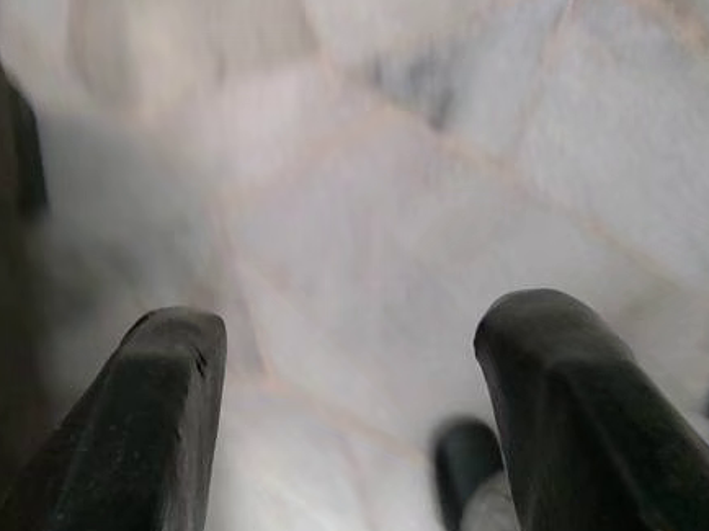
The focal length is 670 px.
So how far away from us is pixel column 211, row 290 in this picture? Tell me briefly. Depth: 0.664 meters.
So how far away from us is pixel column 601, row 397 in this picture? Tell me briefly. Depth: 0.070 meters.
So how far away from us is pixel column 151, row 268 in this picture? Tell me briefly. Depth: 0.670 meters.
